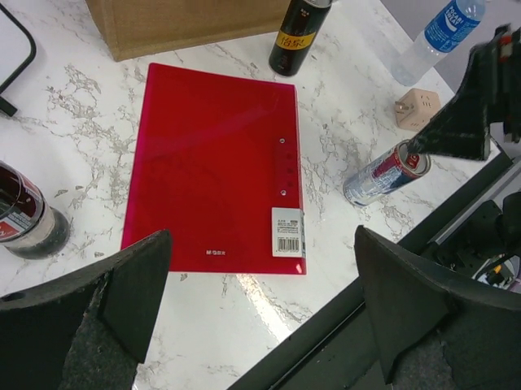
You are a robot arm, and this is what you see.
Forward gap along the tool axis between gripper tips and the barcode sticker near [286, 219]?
18.4 cm
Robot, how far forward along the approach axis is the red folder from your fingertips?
22.5 cm
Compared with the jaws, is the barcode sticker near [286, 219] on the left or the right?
right
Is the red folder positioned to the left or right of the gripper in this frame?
left
